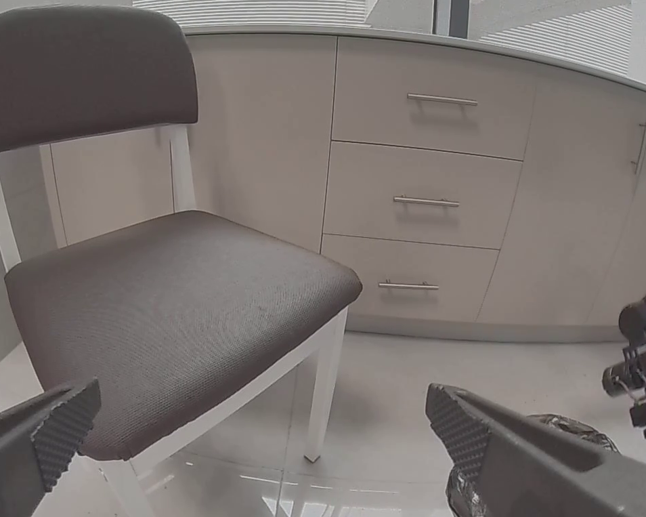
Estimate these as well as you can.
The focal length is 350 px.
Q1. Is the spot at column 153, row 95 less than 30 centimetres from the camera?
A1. no

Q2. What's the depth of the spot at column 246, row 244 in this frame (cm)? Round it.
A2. 50

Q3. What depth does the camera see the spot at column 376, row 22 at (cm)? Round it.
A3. 105

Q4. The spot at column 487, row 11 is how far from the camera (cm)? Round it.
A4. 98

